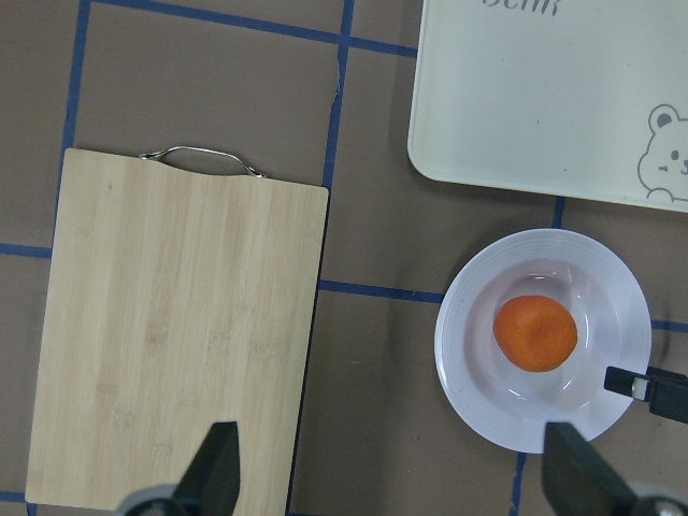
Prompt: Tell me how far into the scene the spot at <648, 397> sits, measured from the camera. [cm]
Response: 42

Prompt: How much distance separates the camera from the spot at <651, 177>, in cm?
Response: 52

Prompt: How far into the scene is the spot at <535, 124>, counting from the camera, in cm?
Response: 50

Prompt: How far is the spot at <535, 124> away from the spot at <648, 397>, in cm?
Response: 28

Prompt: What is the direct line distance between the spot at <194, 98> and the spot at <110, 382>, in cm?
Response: 28

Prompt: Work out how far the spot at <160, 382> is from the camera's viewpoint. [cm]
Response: 47

